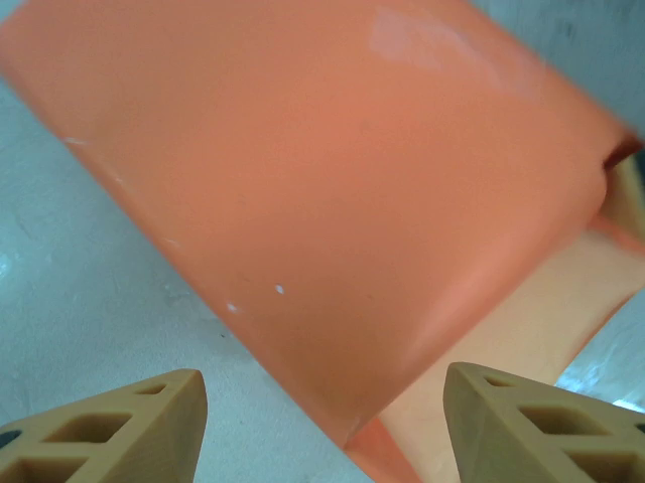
Pixel (97, 288) and the paper located at (333, 200): which one is nearer to the camera?
Options: the paper located at (333, 200) | pixel (97, 288)
the paper located at (333, 200)
Pixel (262, 284) is less than 5.6 cm from camera, true?
Options: Yes | No
No
When you look at this picture and think about how far things are from the camera, which would you say is nearer, pixel (465, 350) or pixel (469, 250)?
Options: pixel (469, 250) | pixel (465, 350)
pixel (469, 250)
